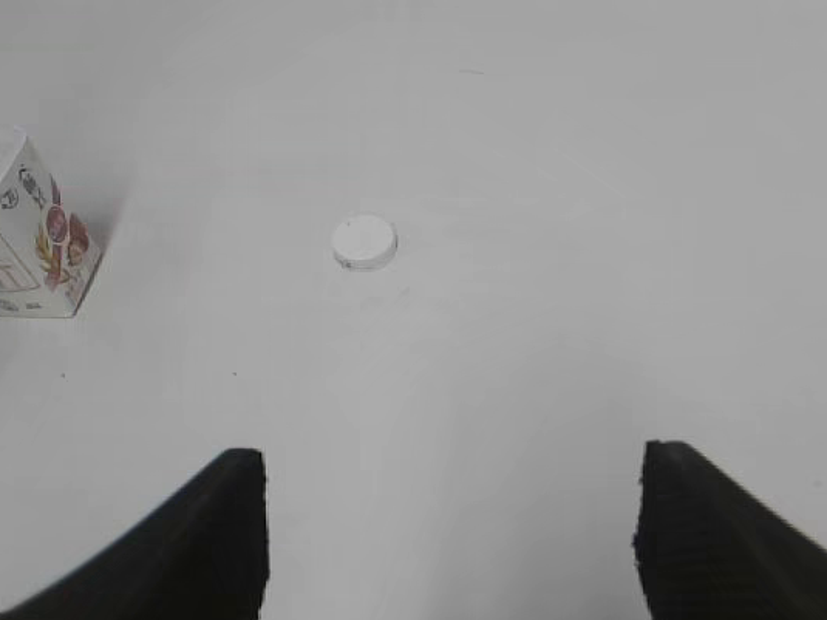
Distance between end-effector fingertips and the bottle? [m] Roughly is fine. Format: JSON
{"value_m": 0.35}
